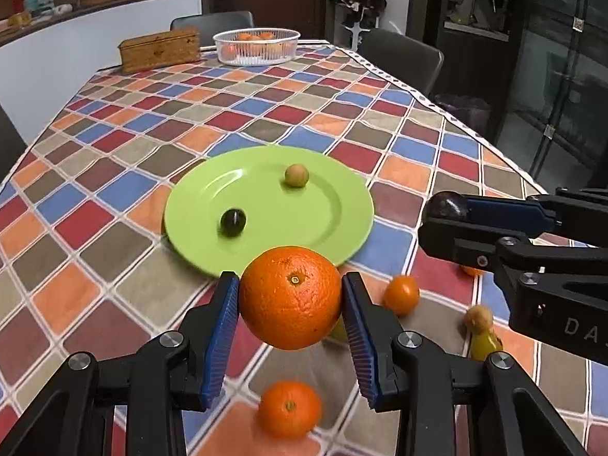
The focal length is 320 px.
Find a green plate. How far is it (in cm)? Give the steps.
Location: (326, 217)
Endpoints: (164, 219), (370, 198)
Apparent size = √((370 − 164)² + (219 − 198)²) = 207 px
Actual size ≈ 21.8 cm
Depth = focal length × actual size ÷ apparent size = 320 × 21.8 ÷ 207 = 33.7 cm
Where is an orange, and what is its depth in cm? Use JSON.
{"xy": [288, 287], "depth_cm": 10.2}
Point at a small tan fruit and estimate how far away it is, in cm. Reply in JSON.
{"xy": [297, 175], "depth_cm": 36.4}
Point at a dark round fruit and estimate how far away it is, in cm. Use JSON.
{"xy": [447, 203], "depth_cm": 14.1}
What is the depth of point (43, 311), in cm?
22.6
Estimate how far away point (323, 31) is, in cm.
223.1
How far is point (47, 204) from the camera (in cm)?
35.3
